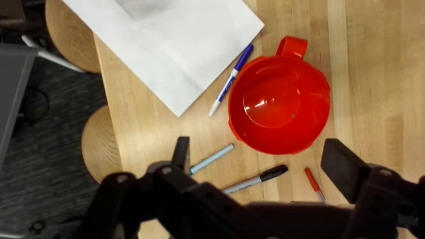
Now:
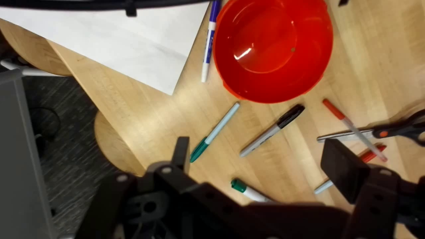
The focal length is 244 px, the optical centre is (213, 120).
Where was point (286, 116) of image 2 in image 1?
[269, 171]
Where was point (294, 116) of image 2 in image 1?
[276, 174]
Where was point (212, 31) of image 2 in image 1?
[232, 77]
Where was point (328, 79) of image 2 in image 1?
[314, 152]
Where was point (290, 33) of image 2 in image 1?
[295, 102]
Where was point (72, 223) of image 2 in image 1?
[6, 218]
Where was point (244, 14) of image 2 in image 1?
[263, 74]
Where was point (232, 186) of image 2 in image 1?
hidden
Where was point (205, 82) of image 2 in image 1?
[211, 116]
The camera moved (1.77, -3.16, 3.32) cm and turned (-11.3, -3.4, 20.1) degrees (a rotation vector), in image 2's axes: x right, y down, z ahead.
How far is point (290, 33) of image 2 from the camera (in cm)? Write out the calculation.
Match in image 1: (295, 102)
Lens distortion: small
Without the rotation = (295, 102) rotated by (11.3, 3.4, -20.1) degrees = (295, 20)
Parallax in y = 20 − 33 = -13 px
Pixels from centre = 20 − 120 = -100 px
Depth = (focal length × move down − pixels from centre × move ahead) / parallax = (244 × (-3.16) − (-100) × 3.32) / (-13) = (-771.04 − (-332)) / (-13) = -439.04 / (-13) = 33.8 cm
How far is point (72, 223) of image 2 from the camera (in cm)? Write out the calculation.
Match in image 1: (6, 218)
Lens distortion: small
Without the rotation = (6, 218) rotated by (11.3, 3.4, -20.1) degrees = (76, 218)
Parallax in y = 218 − 223 = -5 px, too small to triangulate
Depth by eye ≈ 182.4 cm
